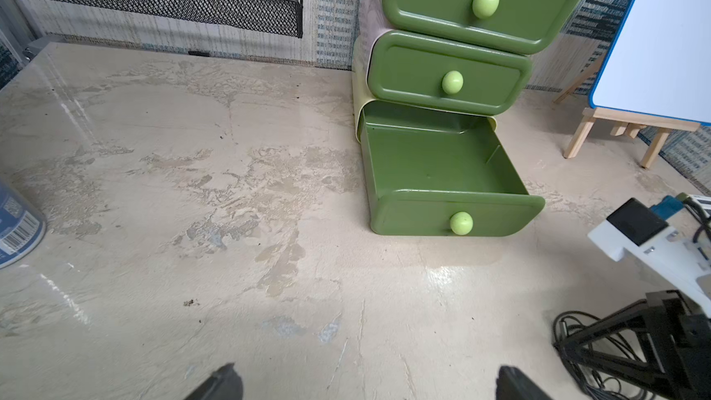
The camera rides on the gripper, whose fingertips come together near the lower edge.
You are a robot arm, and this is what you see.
Question: alignment move for the round light-green knob near (481, 2)? Reply in plain English.
Answer: The sideways and vertical offset from the gripper's axis to the round light-green knob near (481, 2) is 103 mm to the right and 145 mm up.

Question: From the tips of the fingers, how far forward along the approach axis is the round light-green knob near (481, 2)? Reply in plain English.
Answer: To be level with the round light-green knob near (481, 2), the gripper must still advance 252 mm.

